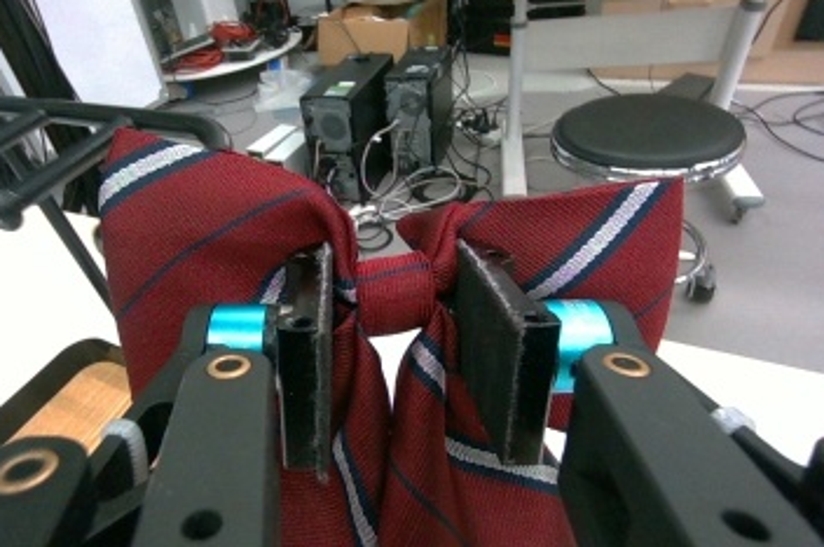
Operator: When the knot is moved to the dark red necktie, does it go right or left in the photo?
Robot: left
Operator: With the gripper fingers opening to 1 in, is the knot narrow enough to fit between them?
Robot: yes
